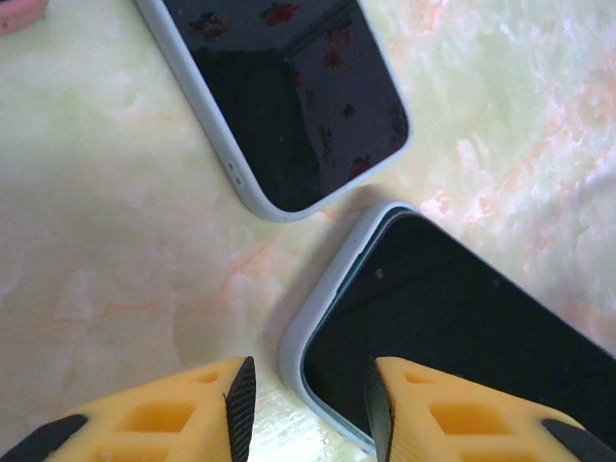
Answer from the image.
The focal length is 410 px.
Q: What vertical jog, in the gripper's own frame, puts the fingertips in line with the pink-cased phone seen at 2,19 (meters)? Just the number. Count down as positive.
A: -0.069
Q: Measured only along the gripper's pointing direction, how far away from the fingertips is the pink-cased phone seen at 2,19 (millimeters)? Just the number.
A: 27
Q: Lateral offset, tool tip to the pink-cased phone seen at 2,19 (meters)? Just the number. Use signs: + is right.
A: -0.067
